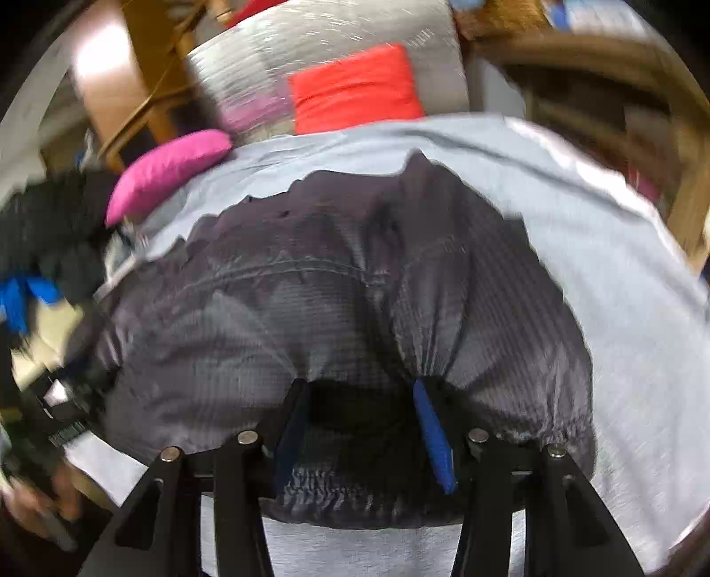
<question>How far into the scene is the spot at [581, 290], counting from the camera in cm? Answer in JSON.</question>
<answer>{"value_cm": 15.3}</answer>
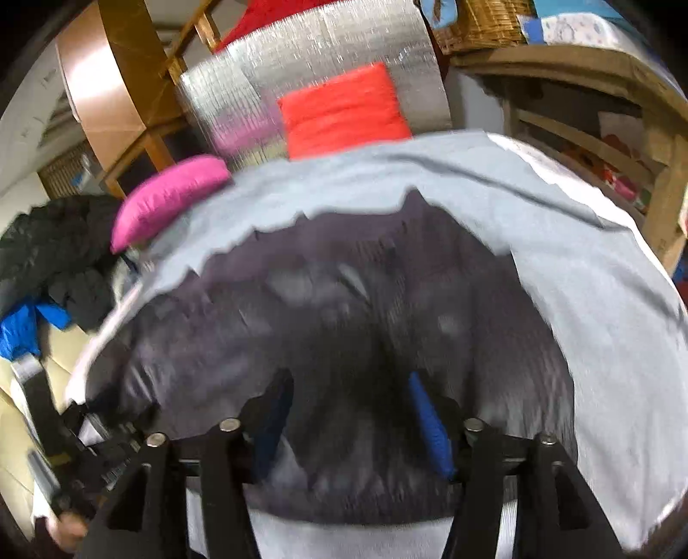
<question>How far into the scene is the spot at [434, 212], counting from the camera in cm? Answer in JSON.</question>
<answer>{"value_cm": 23.0}</answer>
